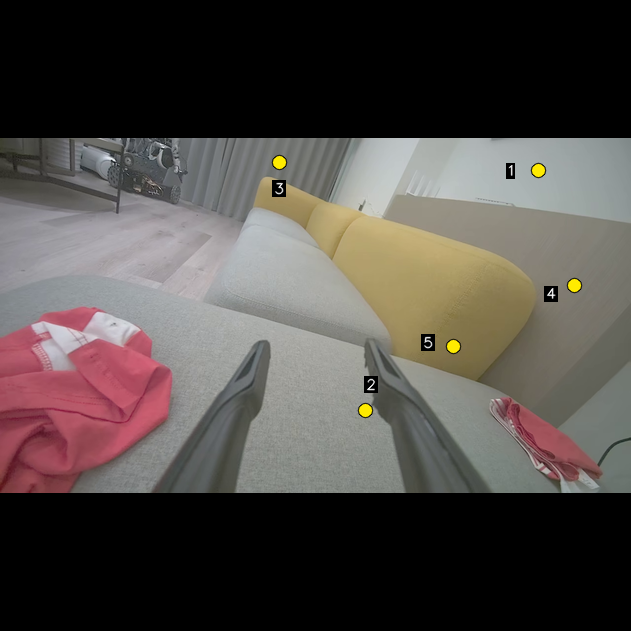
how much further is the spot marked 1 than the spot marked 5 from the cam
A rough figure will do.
About 14 in further away.
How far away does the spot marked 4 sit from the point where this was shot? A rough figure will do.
About 26 in from the camera.
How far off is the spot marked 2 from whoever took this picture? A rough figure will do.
The depth is 13 in.
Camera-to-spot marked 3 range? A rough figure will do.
Approximately 124 in.
